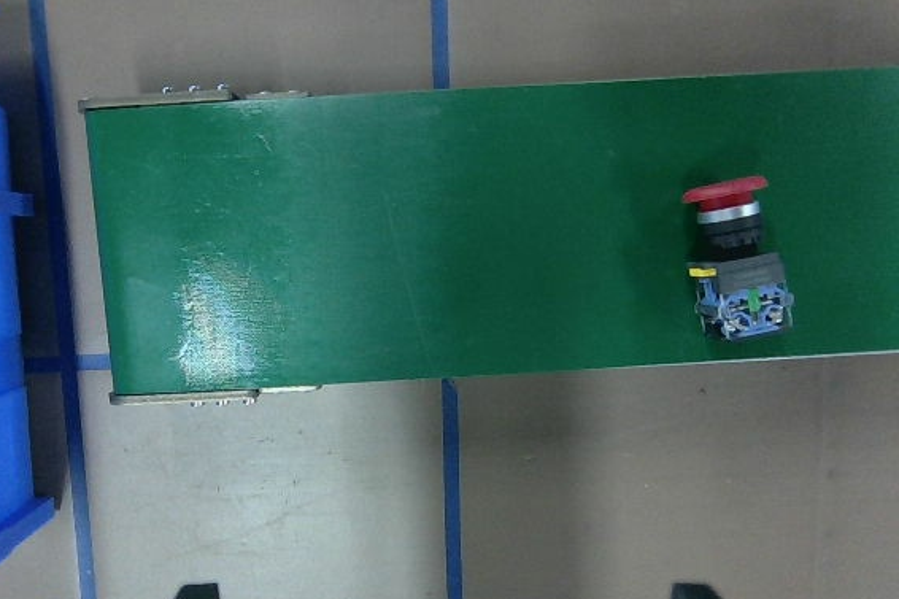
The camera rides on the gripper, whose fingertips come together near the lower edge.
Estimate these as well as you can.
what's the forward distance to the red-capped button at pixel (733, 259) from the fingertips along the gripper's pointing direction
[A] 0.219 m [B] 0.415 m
[A]
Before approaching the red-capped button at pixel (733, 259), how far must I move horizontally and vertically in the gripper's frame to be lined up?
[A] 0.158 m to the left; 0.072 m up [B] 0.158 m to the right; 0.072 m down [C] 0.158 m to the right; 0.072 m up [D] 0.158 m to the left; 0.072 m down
[C]
